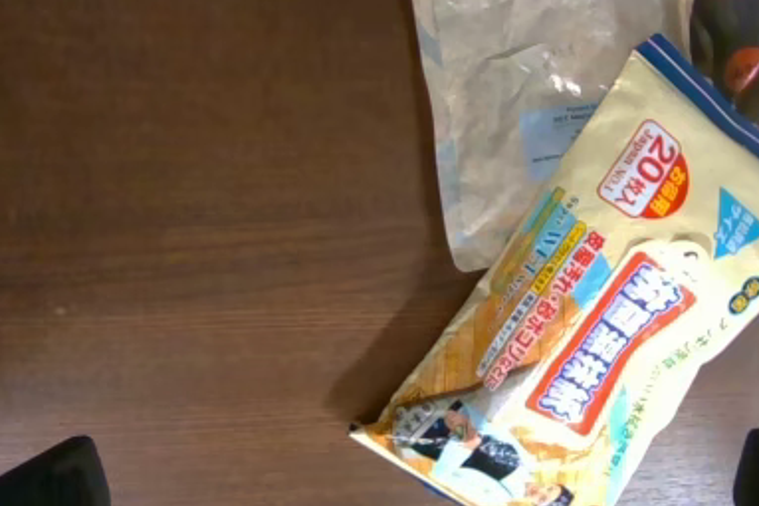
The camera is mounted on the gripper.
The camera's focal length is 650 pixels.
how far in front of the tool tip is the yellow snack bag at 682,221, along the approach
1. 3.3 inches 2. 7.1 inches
2. 7.1 inches

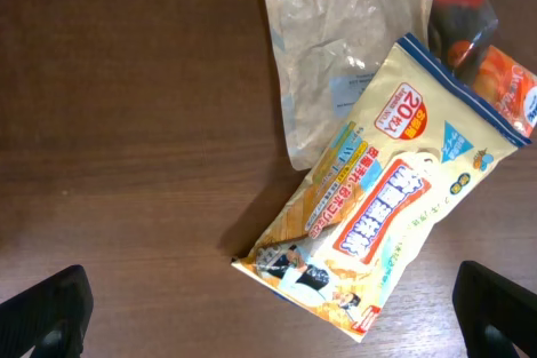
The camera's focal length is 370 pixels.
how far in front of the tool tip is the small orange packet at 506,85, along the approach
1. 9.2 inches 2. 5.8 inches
1. 9.2 inches

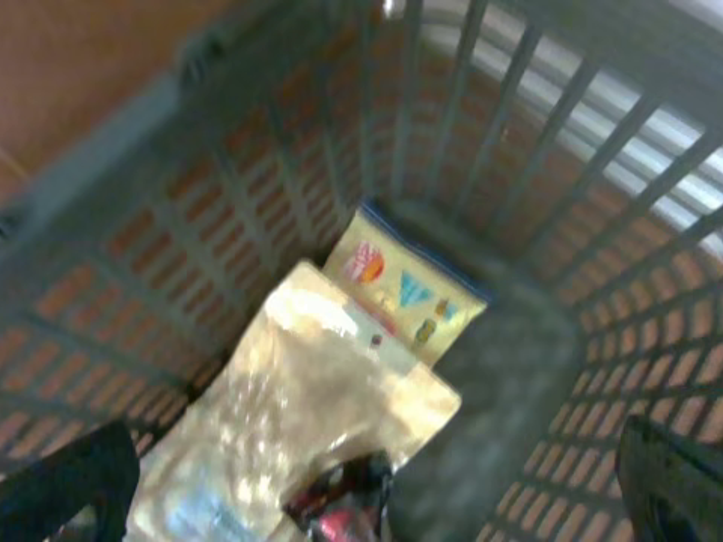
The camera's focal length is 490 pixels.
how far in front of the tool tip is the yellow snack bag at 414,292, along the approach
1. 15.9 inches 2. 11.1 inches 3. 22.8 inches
2. 11.1 inches

